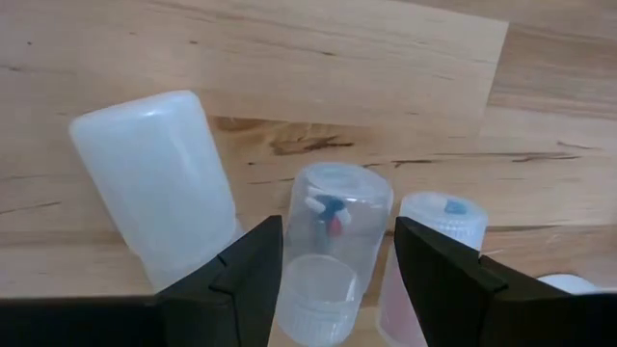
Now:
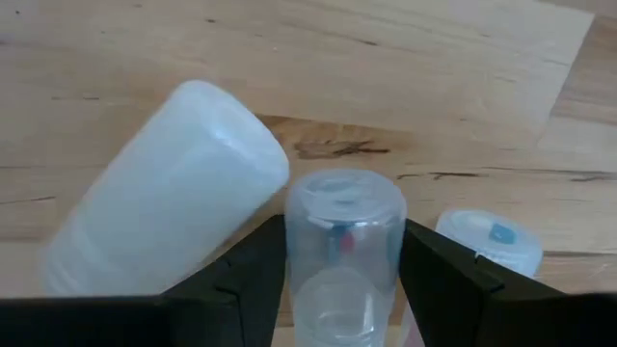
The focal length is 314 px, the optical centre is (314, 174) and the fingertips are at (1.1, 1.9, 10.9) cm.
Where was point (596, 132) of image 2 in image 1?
[526, 118]
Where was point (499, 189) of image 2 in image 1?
[452, 172]
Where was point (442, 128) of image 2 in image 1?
[397, 123]
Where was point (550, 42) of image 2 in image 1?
[477, 46]
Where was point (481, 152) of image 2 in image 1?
[432, 141]
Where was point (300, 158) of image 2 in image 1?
[276, 155]
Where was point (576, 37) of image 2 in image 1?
[497, 40]
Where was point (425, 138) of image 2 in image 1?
[383, 131]
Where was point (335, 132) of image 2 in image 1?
[305, 130]
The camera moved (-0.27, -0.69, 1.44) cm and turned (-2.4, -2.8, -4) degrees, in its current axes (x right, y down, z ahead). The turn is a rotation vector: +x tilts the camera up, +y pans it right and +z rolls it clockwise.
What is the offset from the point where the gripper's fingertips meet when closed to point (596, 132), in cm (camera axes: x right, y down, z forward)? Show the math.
Match in image 1: (526, 118)
Lens distortion: small
Corrected for the turn = (526, 118) rotated by (2.4, 2.8, 4) degrees = (555, 118)
Shift in x = 555 − 596 = -41 px
Pixels from centre = 555 − 314 = 241 px
Depth = (focal length × move right − pixels from centre × move ahead) ÷ shift = (314 × (-0.27) − 241 × 1.44) ÷ (-41) = (-84.78 − 347.04) ÷ (-41) = -431.82 ÷ (-41) = 10.5 cm
Right of the camera ≈ 9.6 cm
Down from the camera ≈ -1.4 cm
From the fingertips = (right, down, depth) − fingertips = (9.6, -1.4, 10.5) − (1.1, 1.9, 10.9) = (8.5, -3.3, -0.4) cm
Between the fingers? no
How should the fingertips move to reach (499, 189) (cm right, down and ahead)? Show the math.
Match in image 1: (452, 172)
Lens distortion: small
Corrected for the turn = (452, 172) rotated by (2.4, 2.8, 4) degrees = (471, 169)
Shift in x = 471 − 499 = -28 px
Pixels from centre = 471 − 314 = 157 px
Depth = (focal length × move right − pixels from centre × move ahead) ÷ shift = (314 × (-0.27) − 157 × 1.44) ÷ (-28) = (-84.78 − 226.08) ÷ (-28) = -310.86 ÷ (-28) = 11.1 cm
Right of the camera = (x − centre x) × depth ÷ focal length = (499 − 314) × 11.1 ÷ 314 = 6.5 cm
Down from the camera = (y − centre y) × depth ÷ focal length = (189 − 174) × 11.1 ÷ 314 = 0.5 cm
From the fingertips = (right, down, depth) − fingertips = (6.5, 0.5, 11.1) − (1.1, 1.9, 10.9) = (5.4, -1.4, 0.2) cm
Between the fingers? no
